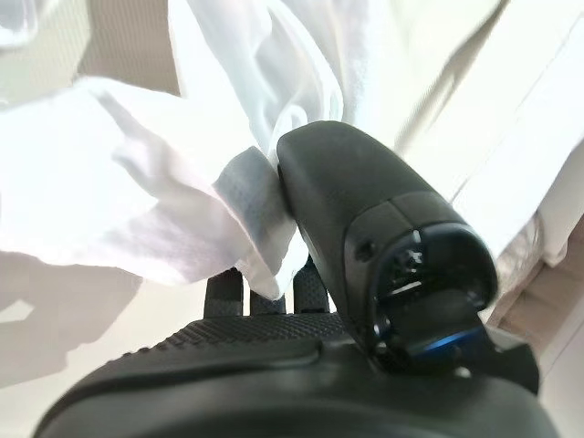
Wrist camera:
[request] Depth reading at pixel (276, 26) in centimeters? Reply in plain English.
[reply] The distance from the camera to pixel (276, 26) comes out to 17.0 centimeters.
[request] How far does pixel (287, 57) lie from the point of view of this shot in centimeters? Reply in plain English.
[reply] From the viewpoint of this photo, pixel (287, 57) is 17.8 centimeters away.
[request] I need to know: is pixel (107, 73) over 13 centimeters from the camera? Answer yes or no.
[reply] Yes.
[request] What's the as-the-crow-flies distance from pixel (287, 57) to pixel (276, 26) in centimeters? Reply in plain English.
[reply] A string stretched from pixel (287, 57) to pixel (276, 26) would measure 1.8 centimeters.
